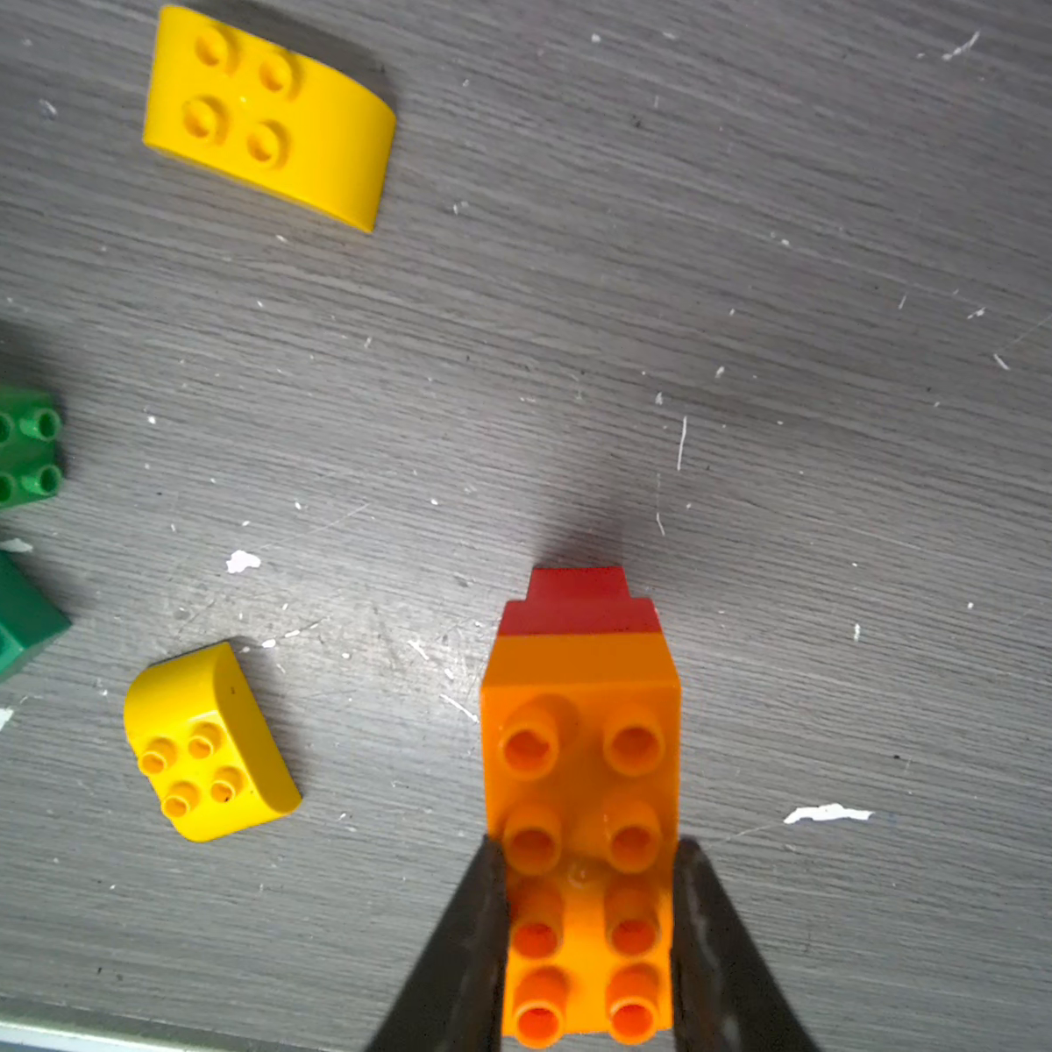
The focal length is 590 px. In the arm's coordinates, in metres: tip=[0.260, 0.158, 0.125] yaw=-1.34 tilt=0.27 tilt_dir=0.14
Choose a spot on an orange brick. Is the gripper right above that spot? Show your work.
Orange brick: pixel (581, 756)
Where the gripper would land: (603, 867)
Gap right in the image ≈ -0.003 m
Gap up in the image ≈ 0.020 m
Image right, in the arm's axes = (cos(yaw), sin(yaw)) = (cos(-1.34), sin(-1.34)) = (0.229, -0.973)
Image up, in the arm's axes = (-sin(yaw), cos(yaw)) = (0.973, 0.229)
Move = gap right * image right + gap up * image up = -0.003 * (0.229, -0.973) + 0.020 * (0.973, 0.229) = (0.019, 0.007) m
Target = tip + move = (0.260, 0.158) + (0.019, 0.007) = (0.279, 0.165) m
Distance to move = sqrt(0.019^2 + 0.007^2) = 0.02025 m
Lined up (within 0.02 m)? 0.02025 >= 0.02, so no
